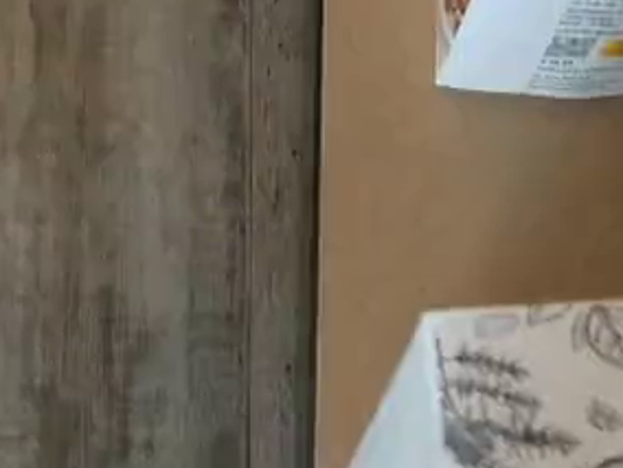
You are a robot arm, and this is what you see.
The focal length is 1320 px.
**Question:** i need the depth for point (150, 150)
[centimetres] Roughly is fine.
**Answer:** around 44cm

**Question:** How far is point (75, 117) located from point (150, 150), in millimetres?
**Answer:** around 27mm

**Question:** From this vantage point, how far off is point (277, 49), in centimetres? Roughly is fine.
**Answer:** around 46cm

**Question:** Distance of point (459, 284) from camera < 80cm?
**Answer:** yes

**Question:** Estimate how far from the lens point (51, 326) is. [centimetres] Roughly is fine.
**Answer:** around 42cm

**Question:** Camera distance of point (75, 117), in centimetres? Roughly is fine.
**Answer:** around 45cm

